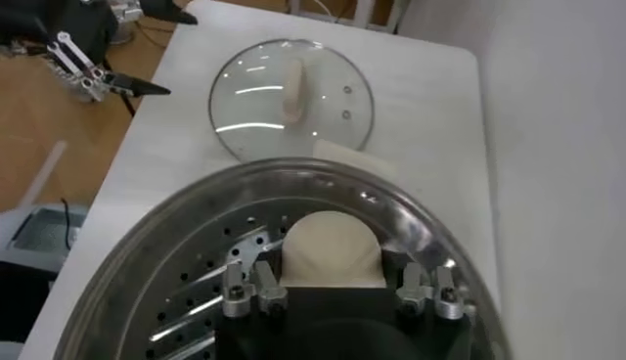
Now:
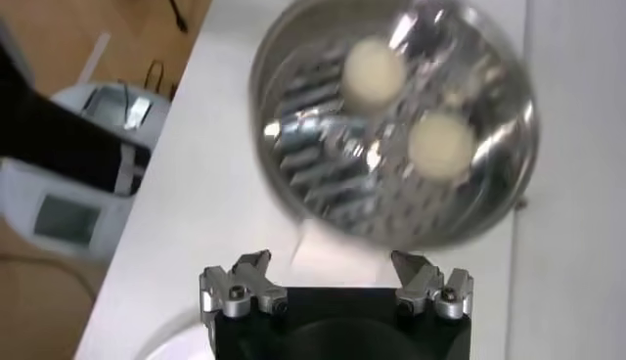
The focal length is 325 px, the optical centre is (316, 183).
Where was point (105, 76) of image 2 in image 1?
[55, 192]
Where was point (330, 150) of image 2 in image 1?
out of view
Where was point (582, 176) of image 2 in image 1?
out of view
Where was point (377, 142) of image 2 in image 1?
out of view
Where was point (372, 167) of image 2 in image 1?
out of view
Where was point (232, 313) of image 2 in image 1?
on the gripper
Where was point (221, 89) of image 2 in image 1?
hidden
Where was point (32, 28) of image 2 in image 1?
out of view
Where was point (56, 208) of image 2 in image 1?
out of view
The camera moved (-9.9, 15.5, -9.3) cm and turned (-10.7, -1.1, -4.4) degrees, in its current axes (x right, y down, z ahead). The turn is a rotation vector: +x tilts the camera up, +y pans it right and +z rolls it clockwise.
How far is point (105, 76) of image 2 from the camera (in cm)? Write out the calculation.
Same point in image 1: (55, 192)
Lens distortion: small
Without the rotation = (55, 192) rotated by (10.7, 1.1, 4.4) degrees = (63, 111)
Shift in x = 63 - 105 = -42 px
Pixels from centre = 63 - 316 = -253 px
Depth = (focal length · move right - pixels from centre · move ahead) / shift = (325 · (-9.9) - (-253) · (-9.3)) / (-42) = (-3217.5 - 2352.9) / (-42) = -5570.4 / (-42) = 132.6 cm
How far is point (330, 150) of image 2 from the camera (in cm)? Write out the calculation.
Same point in image 1: out of view, so can't triangulate
Depth ≈ 37.7 cm
